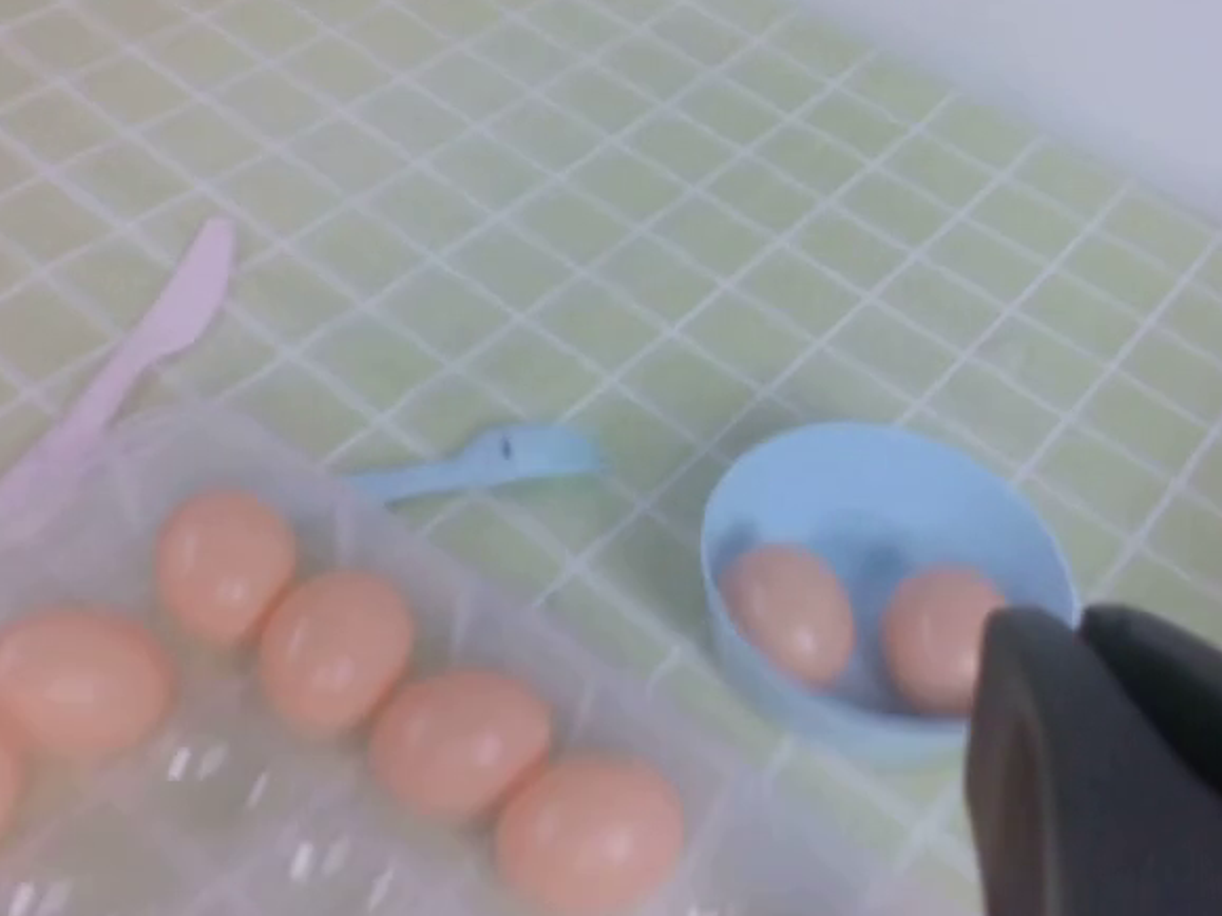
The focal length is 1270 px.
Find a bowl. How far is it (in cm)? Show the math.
Pixel: (872, 497)
Edge pixels: (756, 703), (976, 463)
Apparent span = sqrt((976 - 756)**2 + (703 - 463)**2) = 326 px
True span ~ 11.2 cm
Depth = focal length * true span / apparent span = 1270 * 11.2 / 326 = 43.6 cm
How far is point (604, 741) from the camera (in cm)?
37.8
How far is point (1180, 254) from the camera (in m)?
0.587
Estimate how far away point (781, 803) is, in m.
0.388
